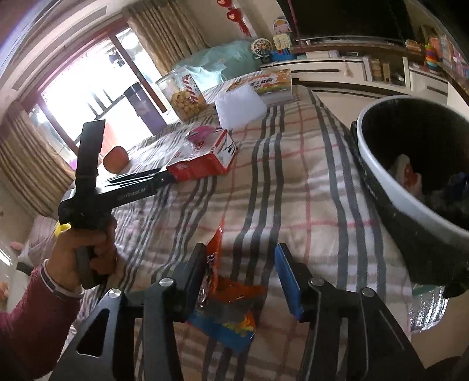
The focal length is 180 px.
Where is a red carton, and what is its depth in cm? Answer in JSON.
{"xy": [210, 156], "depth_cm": 18.7}
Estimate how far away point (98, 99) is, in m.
2.315
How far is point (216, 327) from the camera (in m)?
0.105
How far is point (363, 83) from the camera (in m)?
0.971
